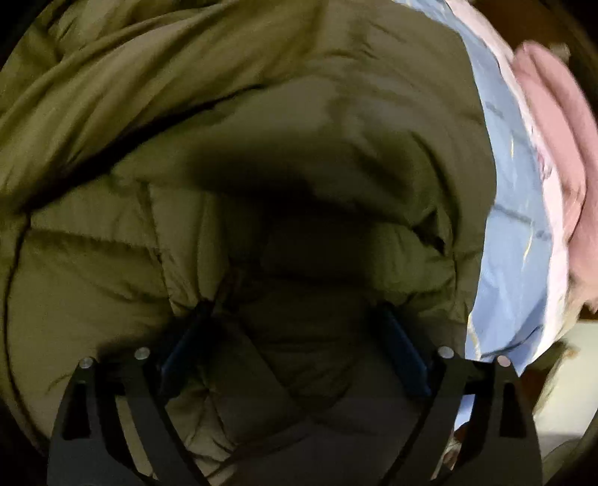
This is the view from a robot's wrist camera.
Input: Distance of the surface at column 392, row 293 from the lens?
[A] 6 cm
[B] 11 cm
Output: B
Input: Distance of the surface at column 465, row 273 from the lens?
[A] 5 cm
[B] 12 cm
Output: B
Input: Distance of the surface at column 351, row 92 from the lens?
[A] 16 cm
[B] 10 cm
Output: B
Input: Distance of the surface at column 354, row 129 from the lens?
[A] 10 cm
[B] 6 cm
Output: A
